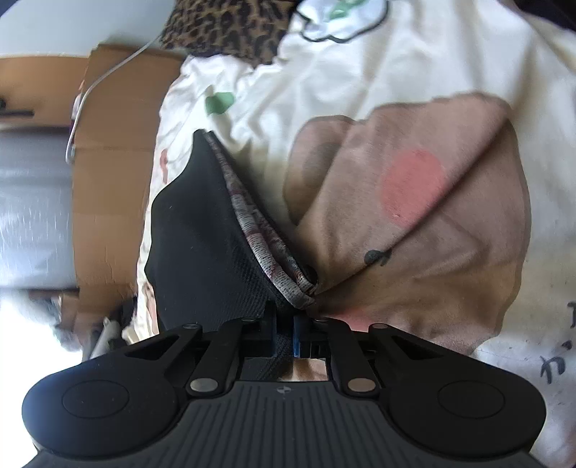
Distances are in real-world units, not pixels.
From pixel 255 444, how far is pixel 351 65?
0.188 m

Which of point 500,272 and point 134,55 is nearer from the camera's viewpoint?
point 500,272

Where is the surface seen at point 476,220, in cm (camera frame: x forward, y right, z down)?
(9.6, 8.5, -1.0)

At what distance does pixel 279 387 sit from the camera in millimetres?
57

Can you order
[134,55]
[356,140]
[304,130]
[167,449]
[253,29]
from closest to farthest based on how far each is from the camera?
[167,449], [356,140], [304,130], [253,29], [134,55]

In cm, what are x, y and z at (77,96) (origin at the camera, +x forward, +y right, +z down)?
(41.5, -48.7, -34.8)

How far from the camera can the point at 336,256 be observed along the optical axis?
0.492ft

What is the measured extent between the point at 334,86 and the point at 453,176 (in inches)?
3.99

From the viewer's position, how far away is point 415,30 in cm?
10.1

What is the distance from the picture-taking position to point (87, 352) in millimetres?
743

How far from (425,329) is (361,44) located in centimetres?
17.1

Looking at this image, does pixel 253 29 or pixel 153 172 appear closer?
pixel 253 29

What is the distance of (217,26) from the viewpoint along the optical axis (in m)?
0.219

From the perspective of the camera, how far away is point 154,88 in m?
0.447

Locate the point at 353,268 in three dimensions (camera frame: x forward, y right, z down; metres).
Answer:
(0.142, 0.037, 0.013)

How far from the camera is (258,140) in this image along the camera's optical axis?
8.49 inches

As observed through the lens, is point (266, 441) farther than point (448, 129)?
No

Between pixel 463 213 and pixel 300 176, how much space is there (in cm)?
10.8

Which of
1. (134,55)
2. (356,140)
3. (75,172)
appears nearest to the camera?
(356,140)

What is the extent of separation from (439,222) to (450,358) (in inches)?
2.67

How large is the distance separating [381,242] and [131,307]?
868 mm

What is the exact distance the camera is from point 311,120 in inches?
6.57

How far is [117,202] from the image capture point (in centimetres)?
60.2
